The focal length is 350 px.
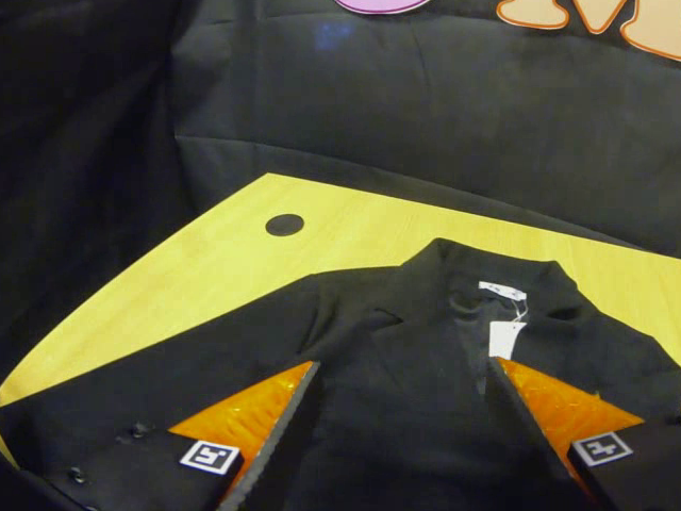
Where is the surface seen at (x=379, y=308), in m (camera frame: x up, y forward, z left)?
(-0.057, 0.332, -0.037)

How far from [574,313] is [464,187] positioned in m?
0.401

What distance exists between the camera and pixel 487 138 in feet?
1.784

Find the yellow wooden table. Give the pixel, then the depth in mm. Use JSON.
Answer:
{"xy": [680, 312], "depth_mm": 267}

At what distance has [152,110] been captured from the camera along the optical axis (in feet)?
2.500

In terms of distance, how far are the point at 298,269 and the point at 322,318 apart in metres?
0.098

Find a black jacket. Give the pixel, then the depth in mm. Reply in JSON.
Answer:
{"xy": [403, 427], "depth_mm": 218}

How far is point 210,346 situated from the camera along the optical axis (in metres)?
0.296

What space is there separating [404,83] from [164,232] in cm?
79.6

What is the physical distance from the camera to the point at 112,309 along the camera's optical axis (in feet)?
1.127

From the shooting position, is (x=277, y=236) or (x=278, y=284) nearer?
(x=278, y=284)

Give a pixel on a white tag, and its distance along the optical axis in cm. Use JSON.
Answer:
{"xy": [504, 332], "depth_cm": 29.5}

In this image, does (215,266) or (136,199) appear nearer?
(215,266)

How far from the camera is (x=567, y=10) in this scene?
1.092 feet

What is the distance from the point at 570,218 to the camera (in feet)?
1.746

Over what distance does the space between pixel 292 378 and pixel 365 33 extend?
66.2 centimetres

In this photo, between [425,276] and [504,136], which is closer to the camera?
[425,276]

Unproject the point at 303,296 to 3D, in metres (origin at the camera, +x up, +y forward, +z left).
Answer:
(-0.046, 0.351, 0.037)

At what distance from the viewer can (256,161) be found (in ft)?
2.774

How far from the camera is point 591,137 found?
0.438 metres
